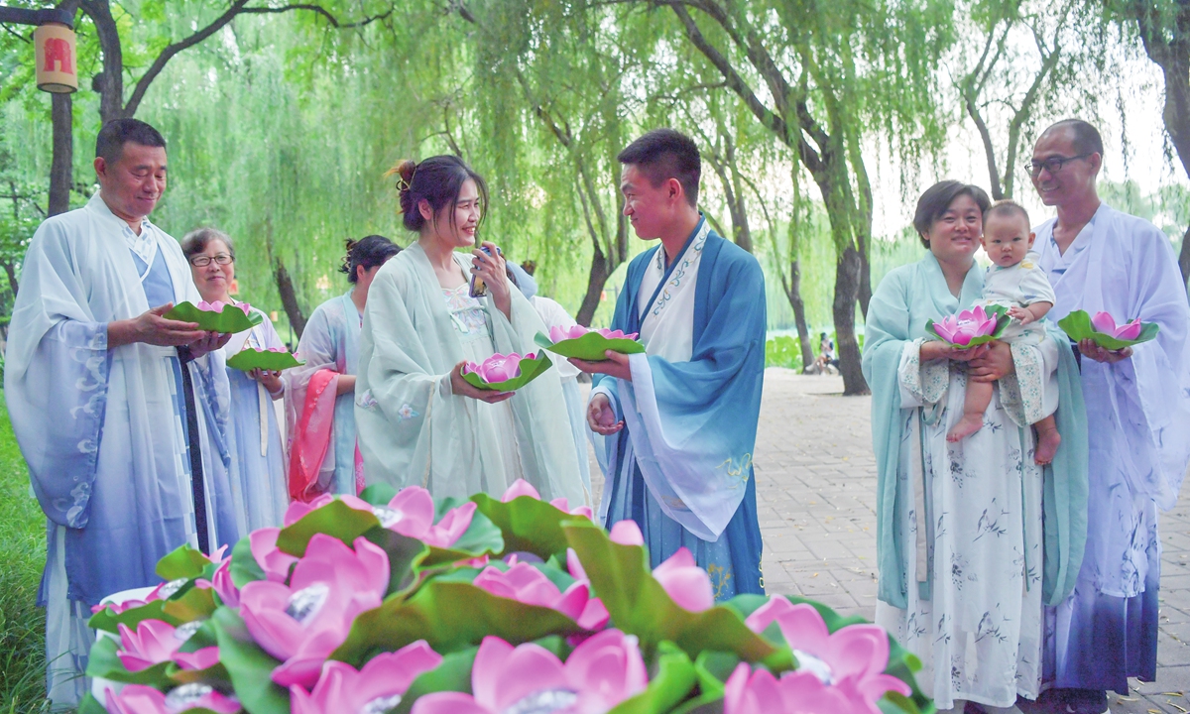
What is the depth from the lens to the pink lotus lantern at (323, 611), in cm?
69.3
